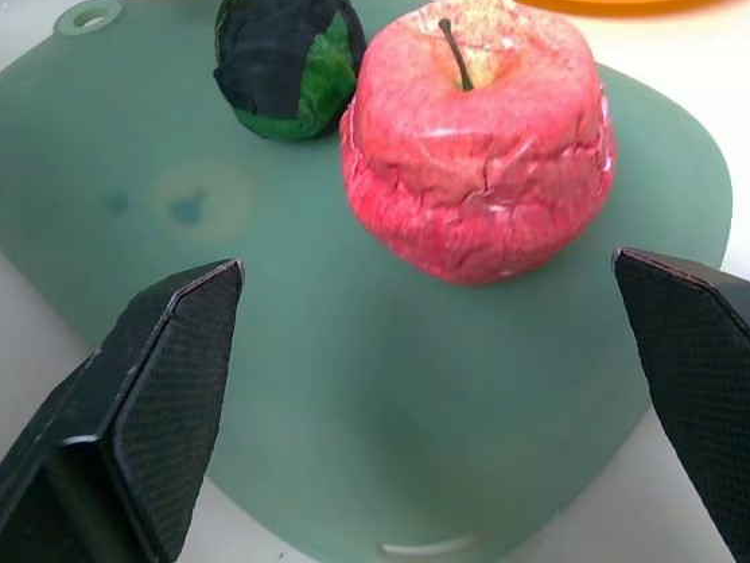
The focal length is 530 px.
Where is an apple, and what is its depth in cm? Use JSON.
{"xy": [481, 151], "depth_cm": 12.0}
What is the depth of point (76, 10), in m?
0.289
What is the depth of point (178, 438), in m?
0.069
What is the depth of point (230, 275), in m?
0.093
